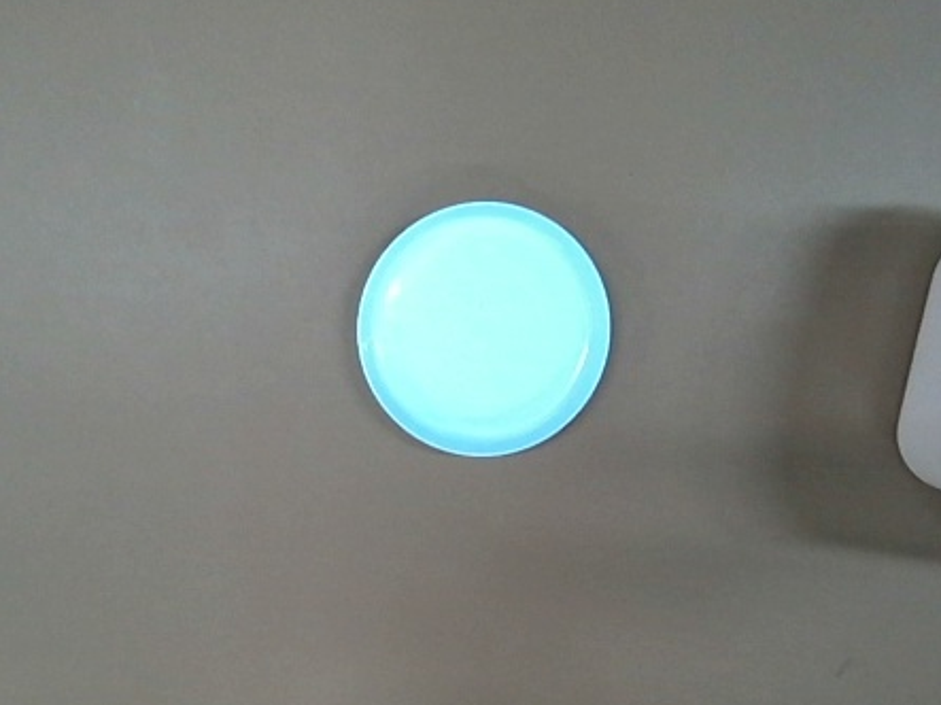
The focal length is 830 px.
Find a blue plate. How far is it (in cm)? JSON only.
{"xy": [483, 311], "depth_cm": 61.4}
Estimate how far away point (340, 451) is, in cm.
64.1
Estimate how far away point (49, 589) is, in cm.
66.8
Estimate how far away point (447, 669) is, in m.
0.67
